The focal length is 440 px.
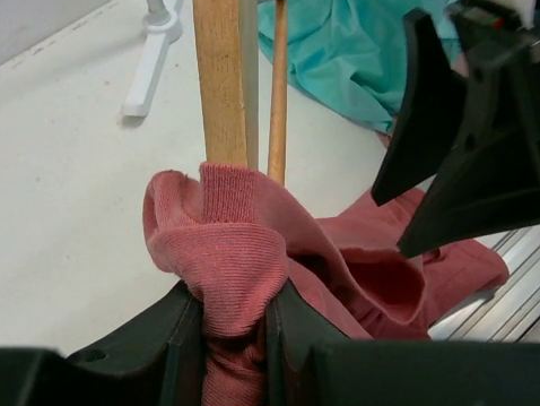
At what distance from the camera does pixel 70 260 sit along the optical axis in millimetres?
529

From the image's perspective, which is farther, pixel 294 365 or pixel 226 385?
pixel 226 385

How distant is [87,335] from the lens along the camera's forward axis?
484mm

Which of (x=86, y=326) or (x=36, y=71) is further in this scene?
(x=36, y=71)

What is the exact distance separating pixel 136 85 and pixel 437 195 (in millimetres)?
510

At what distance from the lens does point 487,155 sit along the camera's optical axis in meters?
0.217

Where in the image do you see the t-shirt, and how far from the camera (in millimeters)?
(231, 244), 112 millimeters

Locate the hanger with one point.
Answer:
(220, 48)

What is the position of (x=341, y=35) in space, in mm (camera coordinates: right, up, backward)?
(98, 228, -615)

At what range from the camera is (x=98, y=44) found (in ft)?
2.308

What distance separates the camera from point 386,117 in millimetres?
577

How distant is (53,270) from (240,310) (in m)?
0.490

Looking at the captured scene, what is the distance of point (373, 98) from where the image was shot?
1.887ft

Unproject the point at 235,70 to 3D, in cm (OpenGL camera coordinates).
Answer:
(-0.9, 3.4, -11.5)

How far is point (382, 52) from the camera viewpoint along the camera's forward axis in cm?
60.2

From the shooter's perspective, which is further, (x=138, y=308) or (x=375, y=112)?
(x=375, y=112)

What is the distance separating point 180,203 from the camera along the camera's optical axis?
121 millimetres

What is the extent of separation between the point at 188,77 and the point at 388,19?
0.294 metres

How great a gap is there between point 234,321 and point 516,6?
0.193 m
